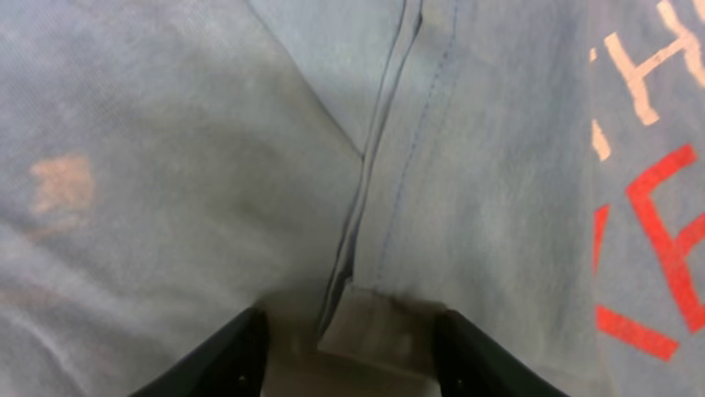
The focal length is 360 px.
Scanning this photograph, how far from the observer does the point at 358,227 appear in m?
0.105

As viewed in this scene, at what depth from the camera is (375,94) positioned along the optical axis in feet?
0.348

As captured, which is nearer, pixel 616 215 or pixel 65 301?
pixel 65 301

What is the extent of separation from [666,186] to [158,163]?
6.35 inches

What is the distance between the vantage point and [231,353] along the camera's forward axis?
2.77 inches

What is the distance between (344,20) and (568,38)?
7.4 centimetres

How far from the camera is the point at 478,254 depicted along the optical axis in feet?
0.360

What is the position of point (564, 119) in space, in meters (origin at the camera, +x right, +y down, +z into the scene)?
(0.069, -0.025, 0.114)

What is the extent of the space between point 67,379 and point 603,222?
164 millimetres

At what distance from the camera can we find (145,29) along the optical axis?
3.83 inches

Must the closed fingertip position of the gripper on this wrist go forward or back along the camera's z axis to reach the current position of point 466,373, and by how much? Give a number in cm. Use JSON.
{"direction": "back", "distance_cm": 2.3}

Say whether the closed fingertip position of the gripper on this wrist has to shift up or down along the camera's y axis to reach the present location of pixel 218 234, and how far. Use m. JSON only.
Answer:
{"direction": "up", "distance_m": 0.024}

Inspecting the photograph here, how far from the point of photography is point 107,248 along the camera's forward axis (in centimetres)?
9.5

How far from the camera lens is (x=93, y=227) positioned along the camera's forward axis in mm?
95

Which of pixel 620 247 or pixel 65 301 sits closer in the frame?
pixel 65 301

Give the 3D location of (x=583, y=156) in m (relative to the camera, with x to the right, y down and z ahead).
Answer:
(0.076, -0.013, 0.115)

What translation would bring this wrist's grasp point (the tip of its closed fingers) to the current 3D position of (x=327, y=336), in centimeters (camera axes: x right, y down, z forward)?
(-0.6, 0.5, 0.8)

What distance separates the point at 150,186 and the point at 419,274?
0.263 ft

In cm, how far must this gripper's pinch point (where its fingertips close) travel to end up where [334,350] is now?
1.3

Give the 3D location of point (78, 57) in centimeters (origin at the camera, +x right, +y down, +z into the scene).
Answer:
(-7.3, -3.7, 9.5)

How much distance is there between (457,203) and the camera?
10.9 centimetres

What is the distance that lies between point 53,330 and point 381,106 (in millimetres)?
108

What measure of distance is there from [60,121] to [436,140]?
0.104m

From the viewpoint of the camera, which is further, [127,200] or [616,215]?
[616,215]

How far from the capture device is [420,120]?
4.24 inches
